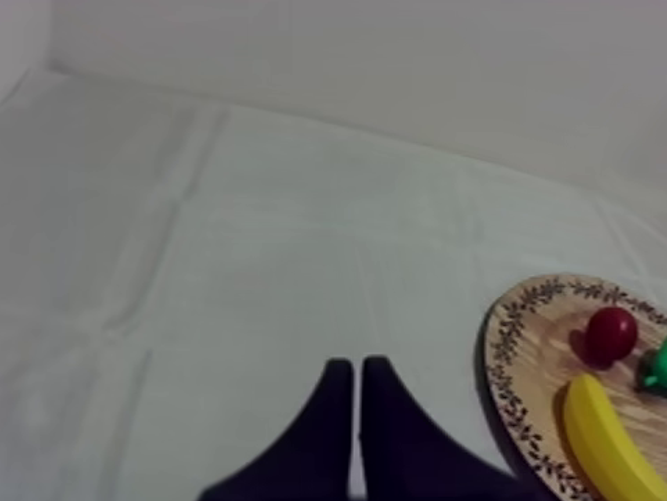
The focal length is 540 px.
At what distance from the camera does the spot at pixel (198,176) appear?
about 51.1 centimeters

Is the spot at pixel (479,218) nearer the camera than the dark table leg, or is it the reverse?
I don't see a dark table leg.

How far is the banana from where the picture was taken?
about 30.9 centimeters

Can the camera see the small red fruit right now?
yes

